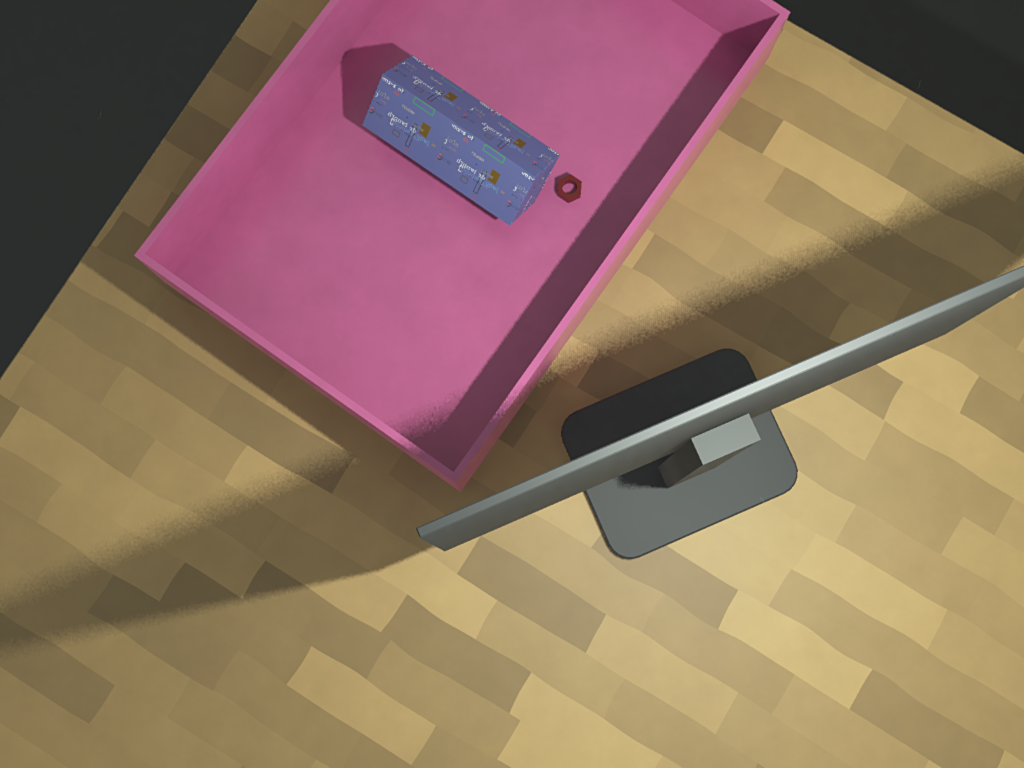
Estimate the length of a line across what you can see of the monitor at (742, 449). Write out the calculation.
True span ≈ 16.8 cm
Endpoints: (702, 357), (765, 501)
Apparent span = sqrt((765 - 702)^2 + (501 - 357)^2) = 157 px
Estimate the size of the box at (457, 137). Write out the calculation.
True span ≈ 20.6 cm
Endpoints: (378, 84), (539, 193)
Apparent span = sqrt((539 - 378)^2 + (193 - 84)^2) = 194 px
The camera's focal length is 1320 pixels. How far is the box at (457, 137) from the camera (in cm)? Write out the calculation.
Depth = focal length * true span / apparent span = 1320 * 20.6 / 194 = 140.2 cm
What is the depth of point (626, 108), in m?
1.480
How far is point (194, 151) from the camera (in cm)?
147.8
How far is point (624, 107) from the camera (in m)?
1.481
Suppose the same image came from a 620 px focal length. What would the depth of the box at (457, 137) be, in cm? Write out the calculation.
Depth = focal length * true span / apparent span = 620 * 20.6 / 194 = 65.8 cm
